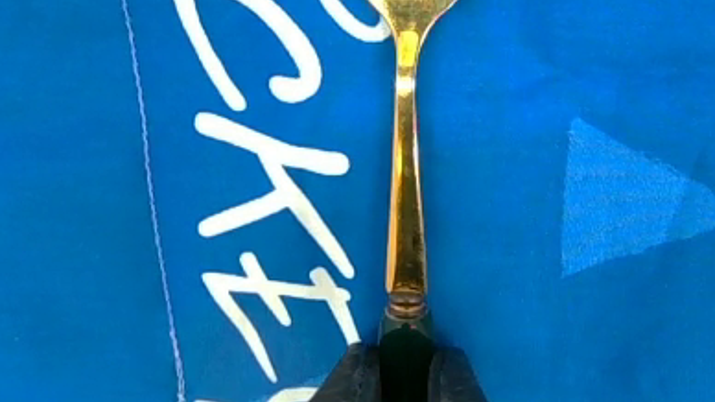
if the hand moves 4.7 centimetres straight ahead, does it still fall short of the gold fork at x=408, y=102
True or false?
false
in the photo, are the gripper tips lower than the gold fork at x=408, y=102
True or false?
true
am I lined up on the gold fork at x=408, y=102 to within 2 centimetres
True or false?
false
